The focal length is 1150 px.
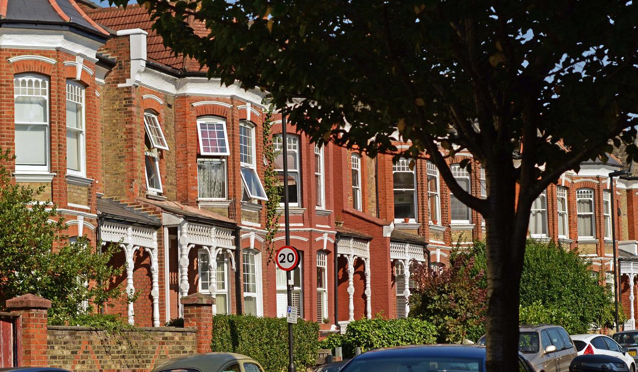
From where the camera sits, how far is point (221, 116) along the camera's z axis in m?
34.9

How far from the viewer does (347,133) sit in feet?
29.8

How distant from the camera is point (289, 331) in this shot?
30428 millimetres

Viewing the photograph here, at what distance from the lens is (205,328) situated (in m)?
27.8

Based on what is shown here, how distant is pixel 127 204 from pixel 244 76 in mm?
23401

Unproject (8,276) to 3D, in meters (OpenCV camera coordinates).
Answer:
(-6.07, 1.77, 22.55)

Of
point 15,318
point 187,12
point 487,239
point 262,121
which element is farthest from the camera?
point 262,121

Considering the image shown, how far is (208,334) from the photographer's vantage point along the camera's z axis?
27843 mm

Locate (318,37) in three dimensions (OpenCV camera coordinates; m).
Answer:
(0.00, -1.05, 8.15)

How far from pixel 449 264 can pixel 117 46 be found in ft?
62.8

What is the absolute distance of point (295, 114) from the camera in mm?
8968

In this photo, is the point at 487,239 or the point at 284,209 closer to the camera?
the point at 487,239

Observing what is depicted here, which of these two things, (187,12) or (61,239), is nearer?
(187,12)

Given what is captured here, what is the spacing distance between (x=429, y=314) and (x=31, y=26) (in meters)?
15.9

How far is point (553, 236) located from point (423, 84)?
1858 inches

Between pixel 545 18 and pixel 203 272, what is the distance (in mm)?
26663

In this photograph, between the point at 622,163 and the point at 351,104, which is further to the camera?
the point at 622,163

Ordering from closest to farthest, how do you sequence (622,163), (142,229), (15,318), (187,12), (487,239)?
(487,239) < (187,12) < (15,318) < (142,229) < (622,163)

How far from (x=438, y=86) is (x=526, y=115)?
661 millimetres

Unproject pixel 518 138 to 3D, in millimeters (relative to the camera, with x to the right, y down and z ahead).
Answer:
(1502, -359, 8627)

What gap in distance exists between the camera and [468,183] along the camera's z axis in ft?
157

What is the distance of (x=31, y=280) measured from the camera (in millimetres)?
22630

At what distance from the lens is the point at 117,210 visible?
29.9 meters
